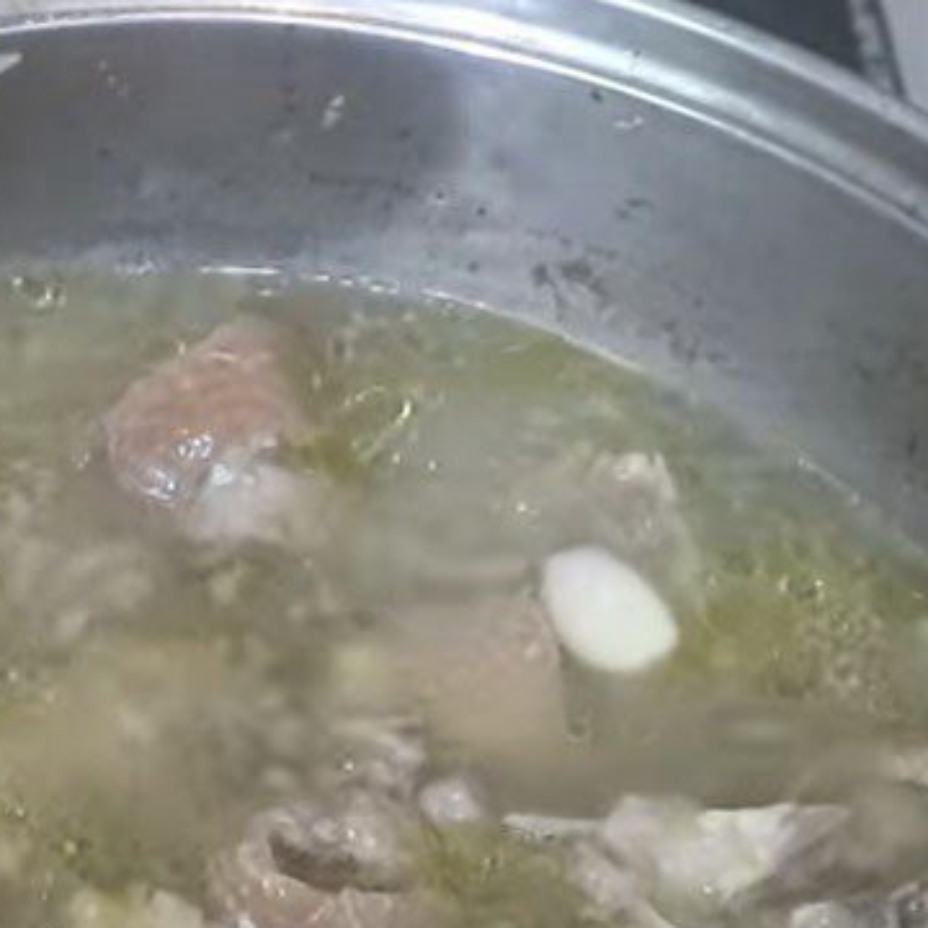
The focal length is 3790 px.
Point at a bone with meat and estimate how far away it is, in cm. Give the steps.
Pixel: (217, 436)
Endpoints: (204, 542), (233, 320)
Size in the image = √((233 − 204)² + (542 − 320)²) = 224 px
Real size ≈ 3.9 cm
Depth = focal length × real size / size in the image = 3790 × 3.9 / 224 = 66.0 cm
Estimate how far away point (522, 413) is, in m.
0.690
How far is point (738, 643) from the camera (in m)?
0.660
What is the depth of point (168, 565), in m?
0.660
